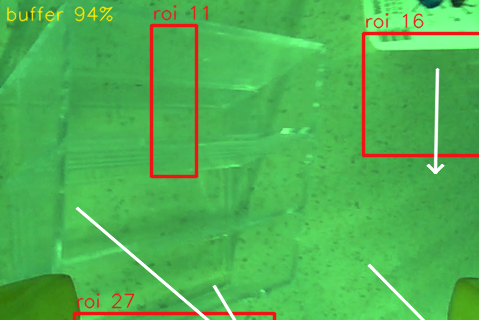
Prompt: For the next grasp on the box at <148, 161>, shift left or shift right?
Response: Left.

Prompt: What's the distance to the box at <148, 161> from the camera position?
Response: It's 19.1 cm away.

